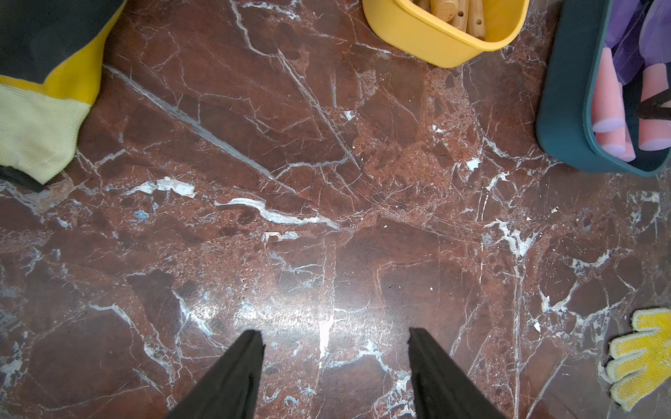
- Along the tool's pointing axis, how far past the tip is the yellow box at column 406, row 27 (centimeters)? Answer in a sentence.
- That'd be 20.9 cm.
- For alignment with the yellow box at column 406, row 27, is a left correction of the hand required? Write 1 for yes and 0 for no.
- 0
